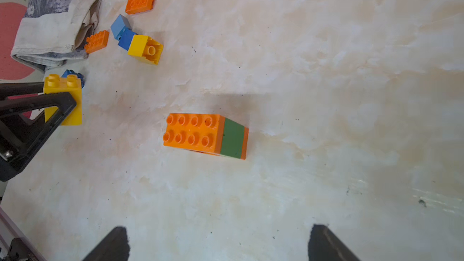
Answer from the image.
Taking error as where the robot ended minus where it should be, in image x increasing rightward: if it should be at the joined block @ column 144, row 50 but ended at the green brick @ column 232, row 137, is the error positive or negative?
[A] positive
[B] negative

[A]

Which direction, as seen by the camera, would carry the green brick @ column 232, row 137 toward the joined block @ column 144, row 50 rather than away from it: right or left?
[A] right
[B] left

[B]

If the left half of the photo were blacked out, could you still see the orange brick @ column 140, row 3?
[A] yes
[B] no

[B]

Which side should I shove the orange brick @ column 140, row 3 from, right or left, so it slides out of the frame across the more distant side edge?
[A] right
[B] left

[B]

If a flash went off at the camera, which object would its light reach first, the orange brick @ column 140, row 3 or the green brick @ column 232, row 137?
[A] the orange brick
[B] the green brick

[B]

